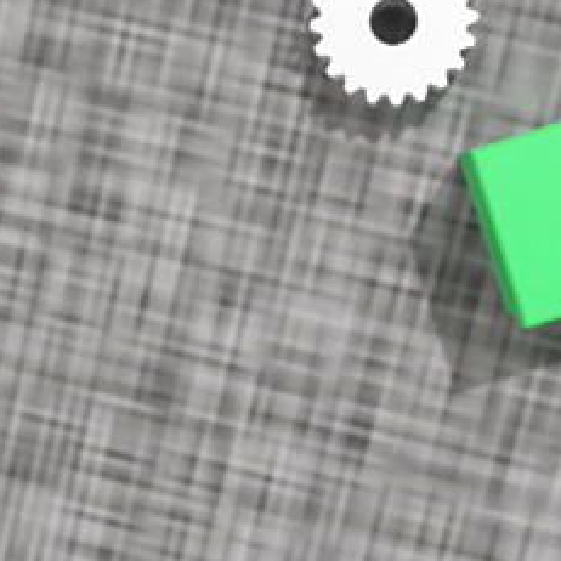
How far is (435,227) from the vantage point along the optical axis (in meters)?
0.23

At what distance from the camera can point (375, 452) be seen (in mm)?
230

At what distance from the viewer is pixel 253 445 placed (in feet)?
0.76

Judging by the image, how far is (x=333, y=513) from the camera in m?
0.23

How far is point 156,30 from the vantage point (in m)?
0.23

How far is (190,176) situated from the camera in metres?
0.23
